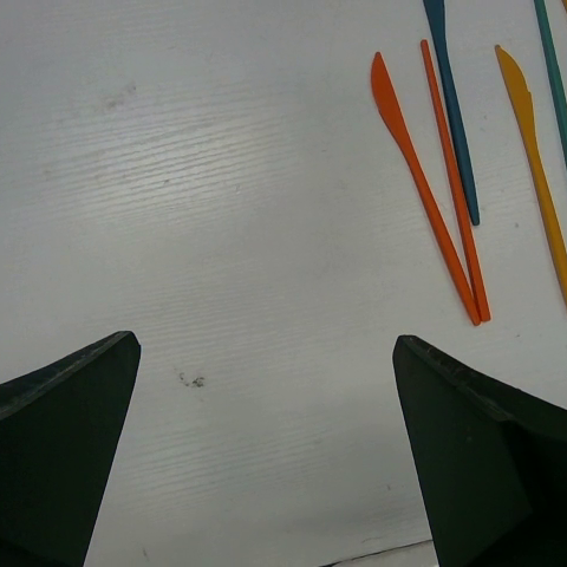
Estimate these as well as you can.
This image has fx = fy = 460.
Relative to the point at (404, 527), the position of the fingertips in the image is higher.
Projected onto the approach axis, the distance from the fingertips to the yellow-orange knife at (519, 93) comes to 20.8 centimeters.
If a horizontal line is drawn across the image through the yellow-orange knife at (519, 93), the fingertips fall below it.
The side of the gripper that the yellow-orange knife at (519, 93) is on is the right.
